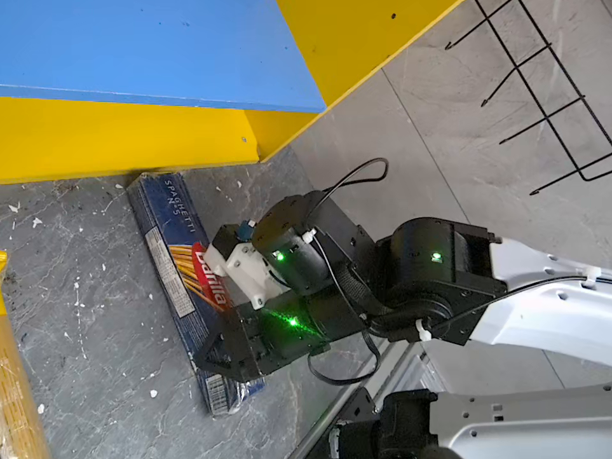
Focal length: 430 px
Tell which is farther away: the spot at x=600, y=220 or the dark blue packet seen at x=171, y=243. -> the spot at x=600, y=220
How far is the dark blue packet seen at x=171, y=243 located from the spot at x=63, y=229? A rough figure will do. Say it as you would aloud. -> five inches
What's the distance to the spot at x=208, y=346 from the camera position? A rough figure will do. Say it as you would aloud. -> seventeen inches
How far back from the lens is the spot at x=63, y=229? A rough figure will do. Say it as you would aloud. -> sixteen inches
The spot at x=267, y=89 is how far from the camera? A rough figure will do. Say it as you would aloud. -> twenty-one inches
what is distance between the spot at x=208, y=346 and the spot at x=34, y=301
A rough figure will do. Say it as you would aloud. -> seven inches
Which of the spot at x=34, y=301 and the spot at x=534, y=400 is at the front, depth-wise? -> the spot at x=34, y=301
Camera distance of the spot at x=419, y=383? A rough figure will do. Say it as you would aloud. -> thirty-one inches
